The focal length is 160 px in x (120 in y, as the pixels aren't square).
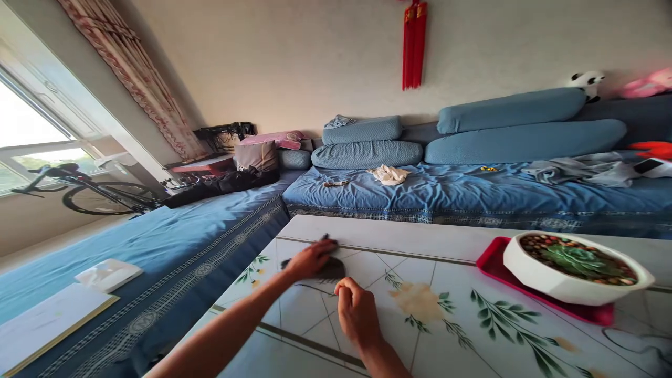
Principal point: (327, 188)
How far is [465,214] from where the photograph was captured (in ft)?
2.625

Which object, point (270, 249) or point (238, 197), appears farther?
point (238, 197)

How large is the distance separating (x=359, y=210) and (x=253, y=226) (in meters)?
0.619

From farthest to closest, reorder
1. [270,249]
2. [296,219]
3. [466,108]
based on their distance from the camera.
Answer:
[466,108] > [296,219] > [270,249]

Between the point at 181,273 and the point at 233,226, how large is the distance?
28.4 centimetres

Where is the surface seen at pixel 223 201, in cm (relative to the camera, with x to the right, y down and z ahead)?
(-74.8, 12.6, 117.3)

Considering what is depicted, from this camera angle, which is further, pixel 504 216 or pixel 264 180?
pixel 264 180

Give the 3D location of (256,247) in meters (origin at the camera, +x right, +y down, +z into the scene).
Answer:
(-0.407, 0.447, 0.933)

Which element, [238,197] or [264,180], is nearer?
[238,197]

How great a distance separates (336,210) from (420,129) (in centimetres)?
100.3

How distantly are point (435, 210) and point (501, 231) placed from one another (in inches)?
13.43

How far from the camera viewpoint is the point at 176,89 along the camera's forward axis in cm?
170.3

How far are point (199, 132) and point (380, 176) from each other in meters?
2.431

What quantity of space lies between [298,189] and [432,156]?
1.012 metres

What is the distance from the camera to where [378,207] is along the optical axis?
912mm

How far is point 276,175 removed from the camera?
140.6cm

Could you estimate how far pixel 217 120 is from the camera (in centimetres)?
184.1

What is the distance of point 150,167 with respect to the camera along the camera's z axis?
6.306 feet

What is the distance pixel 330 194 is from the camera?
1005mm

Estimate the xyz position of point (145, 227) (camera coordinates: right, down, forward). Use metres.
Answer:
(-1.135, 0.327, 1.017)

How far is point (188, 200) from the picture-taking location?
128.6 cm

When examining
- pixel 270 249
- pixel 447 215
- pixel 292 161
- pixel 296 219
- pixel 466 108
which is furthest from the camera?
pixel 292 161

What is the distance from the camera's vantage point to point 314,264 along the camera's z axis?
1.450ft
